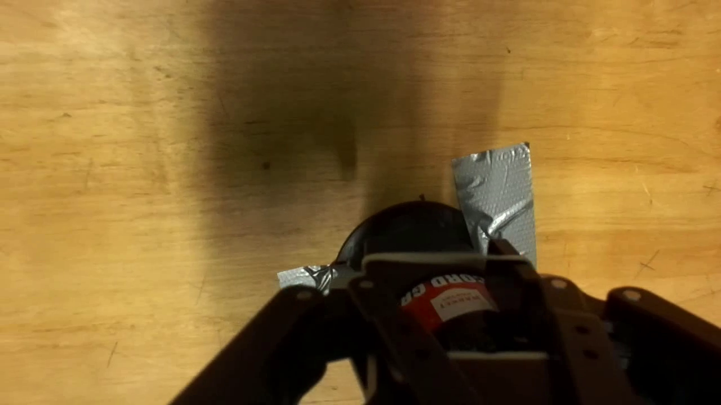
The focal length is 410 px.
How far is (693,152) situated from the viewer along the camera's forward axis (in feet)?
0.881

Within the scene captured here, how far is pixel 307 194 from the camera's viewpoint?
0.238 m

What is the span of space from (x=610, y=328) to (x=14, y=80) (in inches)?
10.57

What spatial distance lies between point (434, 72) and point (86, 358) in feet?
0.862

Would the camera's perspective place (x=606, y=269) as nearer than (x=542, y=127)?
No

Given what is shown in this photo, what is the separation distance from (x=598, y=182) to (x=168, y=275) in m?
0.270

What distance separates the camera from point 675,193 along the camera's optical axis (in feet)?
0.904

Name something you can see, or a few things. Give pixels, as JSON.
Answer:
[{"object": "pale rubber band", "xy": [426, 258]}]

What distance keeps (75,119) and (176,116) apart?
4.8cm

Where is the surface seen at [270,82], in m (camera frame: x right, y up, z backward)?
(-0.049, 0.064, -0.217)

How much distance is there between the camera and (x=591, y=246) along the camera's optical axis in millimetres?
278

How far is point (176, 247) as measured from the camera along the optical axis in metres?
0.235

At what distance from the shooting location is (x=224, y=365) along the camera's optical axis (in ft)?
0.296

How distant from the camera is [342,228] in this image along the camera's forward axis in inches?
9.74

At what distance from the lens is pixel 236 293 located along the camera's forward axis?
0.249m

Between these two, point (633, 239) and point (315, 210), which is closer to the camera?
point (315, 210)

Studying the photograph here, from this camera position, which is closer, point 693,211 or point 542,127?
point 542,127

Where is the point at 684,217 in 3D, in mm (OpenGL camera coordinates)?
(220, -9, -283)
